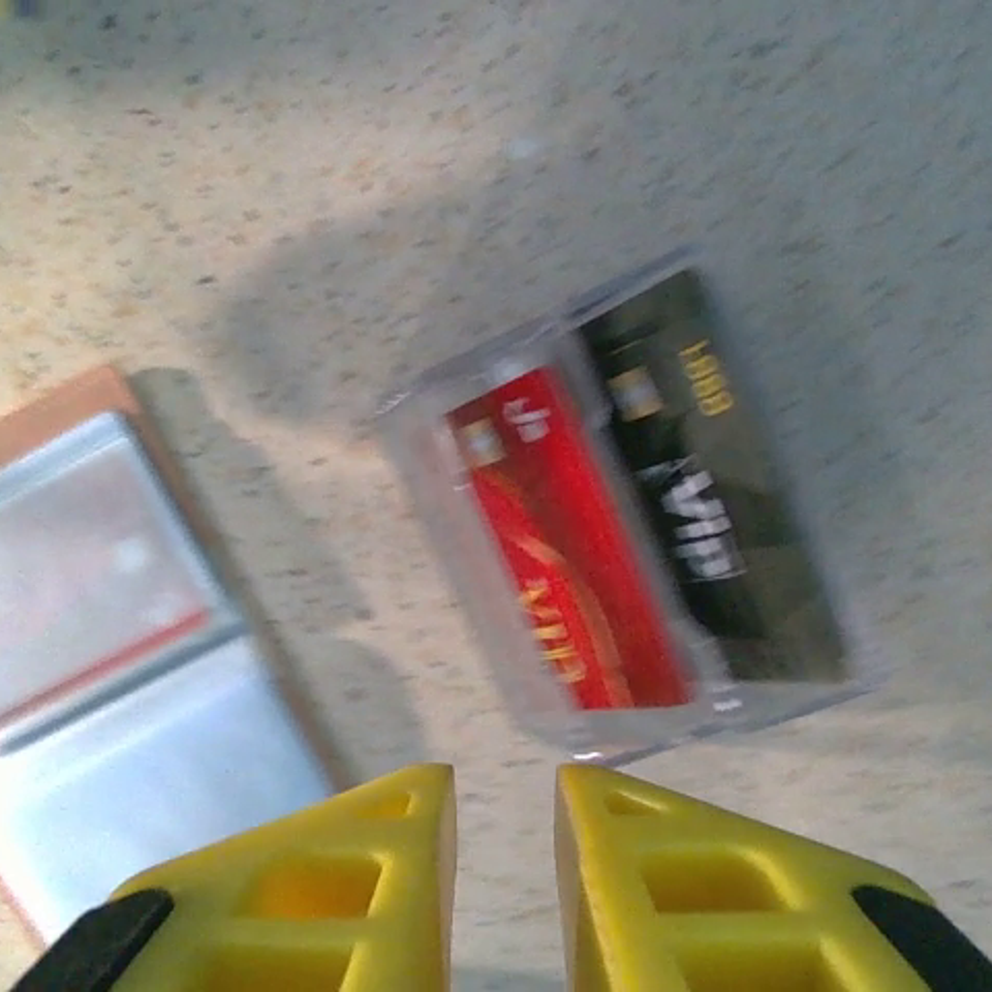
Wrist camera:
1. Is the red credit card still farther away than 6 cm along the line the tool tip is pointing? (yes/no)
yes
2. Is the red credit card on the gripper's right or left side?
The answer is right.
